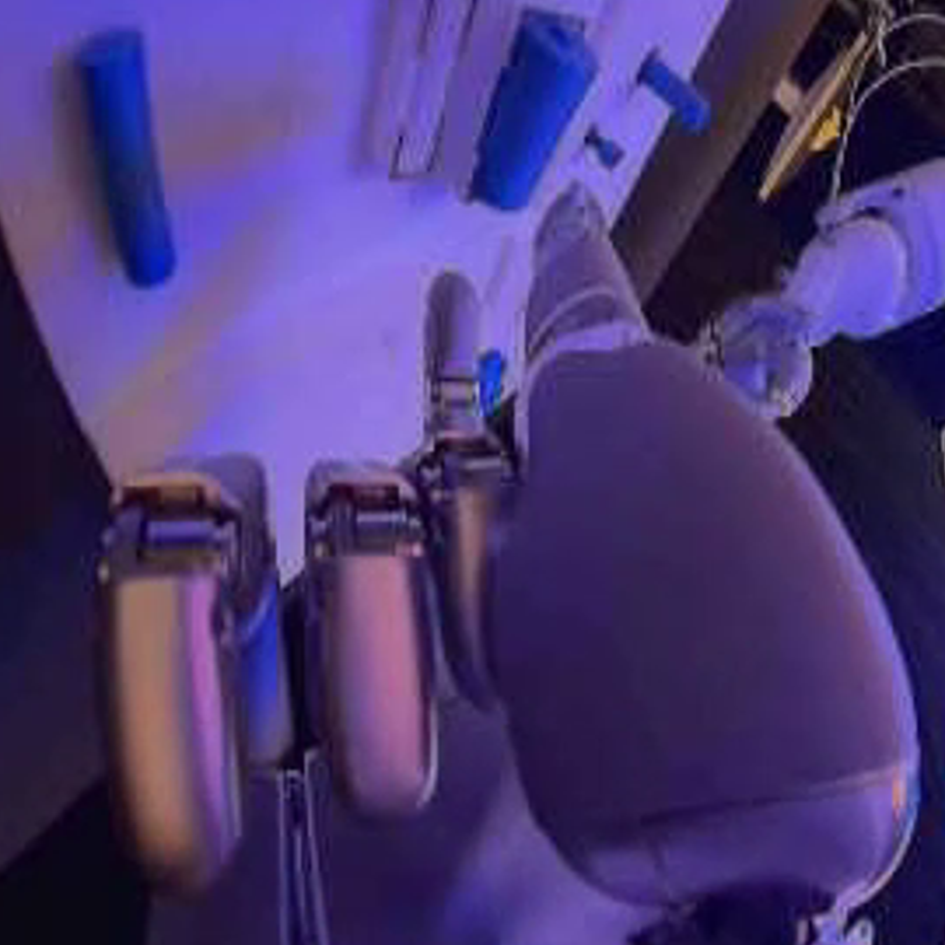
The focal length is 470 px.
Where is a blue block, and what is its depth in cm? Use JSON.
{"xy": [530, 103], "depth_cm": 14.8}
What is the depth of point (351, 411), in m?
0.246
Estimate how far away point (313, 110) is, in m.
0.117
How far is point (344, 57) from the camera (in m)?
0.114
